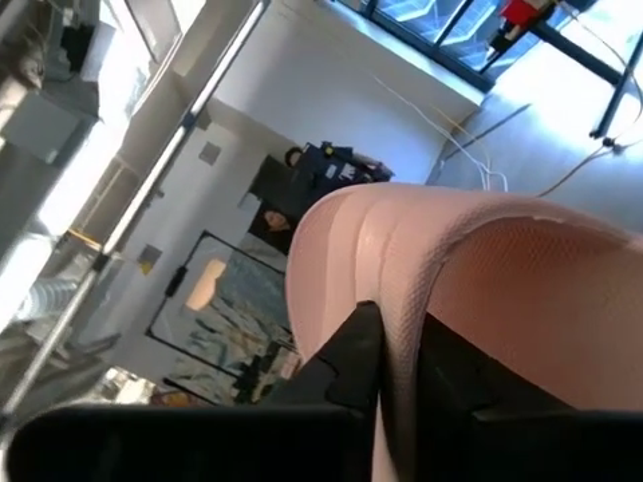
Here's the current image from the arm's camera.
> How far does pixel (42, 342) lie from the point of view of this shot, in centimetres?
roughly 386.6 centimetres
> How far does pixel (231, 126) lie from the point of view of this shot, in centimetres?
roughly 459.5 centimetres
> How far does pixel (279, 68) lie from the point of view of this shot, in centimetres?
roughly 456.7 centimetres
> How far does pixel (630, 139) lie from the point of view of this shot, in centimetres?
roughly 218.5 centimetres
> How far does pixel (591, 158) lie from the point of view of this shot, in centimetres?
roughly 243.8 centimetres
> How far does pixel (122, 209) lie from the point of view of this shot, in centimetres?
roughly 410.9 centimetres
